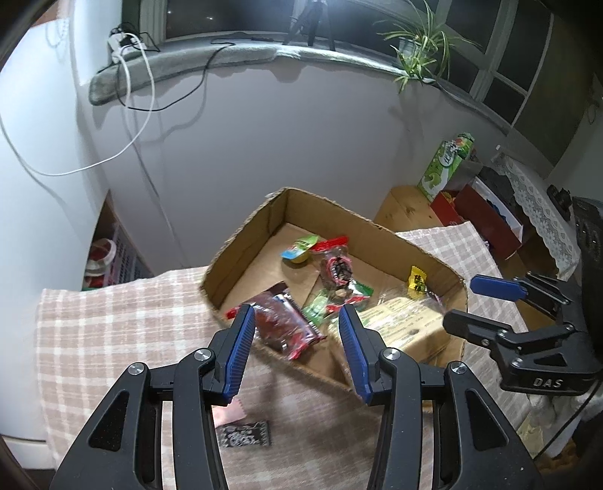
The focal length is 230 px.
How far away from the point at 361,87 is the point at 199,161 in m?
0.460

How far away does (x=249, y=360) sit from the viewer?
211mm

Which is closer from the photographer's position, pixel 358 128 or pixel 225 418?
pixel 225 418

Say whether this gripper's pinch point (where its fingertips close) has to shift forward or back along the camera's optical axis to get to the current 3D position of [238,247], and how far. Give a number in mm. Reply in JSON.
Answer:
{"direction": "forward", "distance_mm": 102}

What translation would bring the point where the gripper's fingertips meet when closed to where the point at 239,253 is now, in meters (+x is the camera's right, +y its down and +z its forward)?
(-0.061, -0.031, 0.108)

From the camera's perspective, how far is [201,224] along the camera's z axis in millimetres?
718

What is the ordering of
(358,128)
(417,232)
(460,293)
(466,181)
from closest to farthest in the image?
(460,293) → (417,232) → (358,128) → (466,181)

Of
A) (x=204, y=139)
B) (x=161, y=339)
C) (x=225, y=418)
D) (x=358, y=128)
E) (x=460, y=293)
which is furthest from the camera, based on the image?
(x=358, y=128)

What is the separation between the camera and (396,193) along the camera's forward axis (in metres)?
0.824

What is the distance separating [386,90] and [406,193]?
0.445 metres

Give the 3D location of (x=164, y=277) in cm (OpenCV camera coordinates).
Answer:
(-16.0, 3.2, 24.5)

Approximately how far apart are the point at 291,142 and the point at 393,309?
0.514 metres

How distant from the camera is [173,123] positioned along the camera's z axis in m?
0.423

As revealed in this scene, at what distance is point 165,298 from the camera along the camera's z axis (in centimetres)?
22.9

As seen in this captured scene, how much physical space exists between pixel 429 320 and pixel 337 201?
2.235ft

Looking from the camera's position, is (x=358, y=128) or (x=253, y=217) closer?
(x=253, y=217)

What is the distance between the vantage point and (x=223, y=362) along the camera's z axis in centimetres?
7.8

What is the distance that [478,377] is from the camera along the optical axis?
0.214 meters

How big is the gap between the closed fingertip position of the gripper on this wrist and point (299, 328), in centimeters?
5.8

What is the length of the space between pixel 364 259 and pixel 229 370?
247mm

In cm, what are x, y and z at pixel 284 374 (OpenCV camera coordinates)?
(-1.3, 12.4, 20.9)

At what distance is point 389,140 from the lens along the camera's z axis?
0.635m

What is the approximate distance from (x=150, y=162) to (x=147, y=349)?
48.9 cm

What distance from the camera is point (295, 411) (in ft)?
0.616

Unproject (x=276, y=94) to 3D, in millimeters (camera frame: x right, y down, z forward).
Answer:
(-49, -359, 444)

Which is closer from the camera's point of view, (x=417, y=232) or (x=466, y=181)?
(x=417, y=232)

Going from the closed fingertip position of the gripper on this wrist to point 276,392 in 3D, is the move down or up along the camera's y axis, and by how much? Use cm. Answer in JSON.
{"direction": "down", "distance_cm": 10.4}
